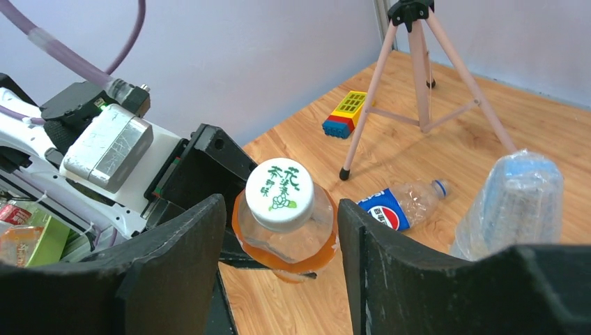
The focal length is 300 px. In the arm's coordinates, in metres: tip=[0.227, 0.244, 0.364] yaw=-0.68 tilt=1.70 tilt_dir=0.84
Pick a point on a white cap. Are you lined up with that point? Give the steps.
White cap: pixel (279, 184)
Where the gripper would land if lowered straight down: (280, 201)
Error right in the picture ≈ 0.008 m
Error up in the picture ≈ -0.010 m, after correcting for the viewing angle (in raw pixels, the point is above the landing spot)
Picture right, in the arm's axes = (cos(yaw), sin(yaw)) = (cos(-0.68), sin(-0.68)) = (0.778, -0.629)
Picture up, in the arm's axes = (-sin(yaw), cos(yaw)) = (0.629, 0.778)
Move = error right * picture right + error up * picture up = 0.008 * (0.778, -0.629) + (-0.010) * (0.629, 0.778) = (0.000, -0.013) m
Target = tip + move = (0.227, 0.244) + (0.000, -0.013) = (0.227, 0.231) m
Distance to move = sqrt(0.000^2 + (-0.013)^2) = 0.013 m
Lined up (within 0.02 m)? 0.013 < 0.02, so yes
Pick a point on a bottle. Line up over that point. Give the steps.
Bottle: pixel (284, 216)
Where the gripper would land if lowered straight down: (280, 201)
Error right in the picture ≈ 0.008 m
Error up in the picture ≈ -0.023 m
Picture right, in the arm's axes = (cos(yaw), sin(yaw)) = (cos(-0.68), sin(-0.68)) = (0.778, -0.629)
Picture up, in the arm's axes = (-sin(yaw), cos(yaw)) = (0.629, 0.778)
Move = error right * picture right + error up * picture up = 0.008 * (0.778, -0.629) + (-0.023) * (0.629, 0.778) = (-0.008, -0.023) m
Target = tip + move = (0.227, 0.244) + (-0.008, -0.023) = (0.219, 0.221) m
Distance to move = sqrt((-0.008)^2 + (-0.023)^2) = 0.024 m
Lined up already (within 0.02 m)? 0.024 >= 0.02, so no
